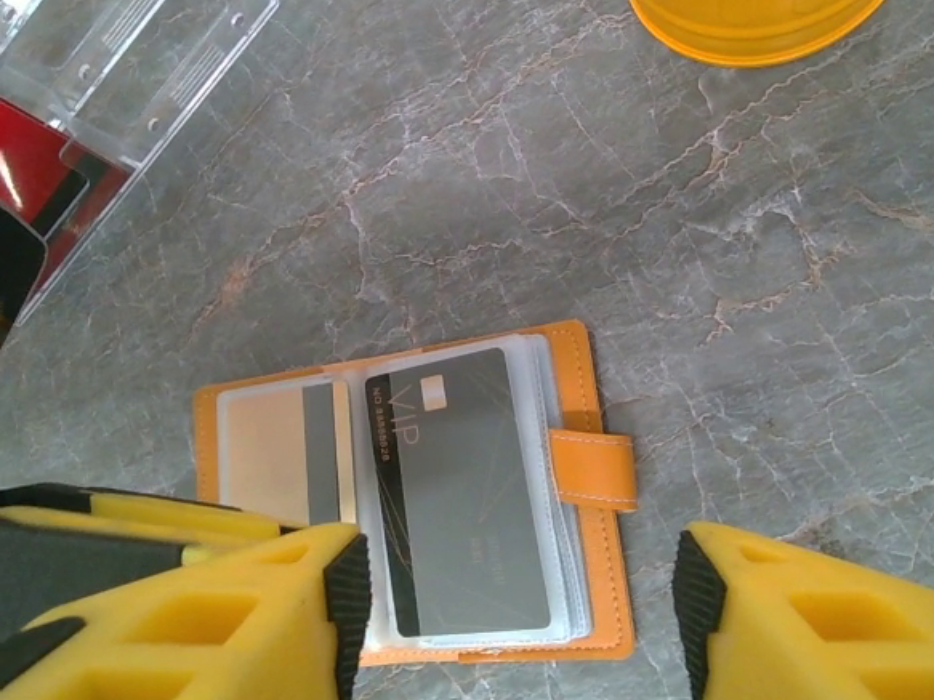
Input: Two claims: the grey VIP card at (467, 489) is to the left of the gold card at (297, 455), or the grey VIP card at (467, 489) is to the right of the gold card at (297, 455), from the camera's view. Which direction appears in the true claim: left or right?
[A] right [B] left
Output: [A] right
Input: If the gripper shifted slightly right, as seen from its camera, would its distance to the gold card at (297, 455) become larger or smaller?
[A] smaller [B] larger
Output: [B] larger
